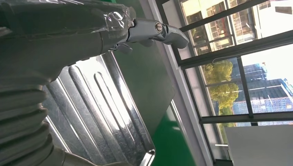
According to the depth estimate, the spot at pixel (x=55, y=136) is 23.2cm from the camera.
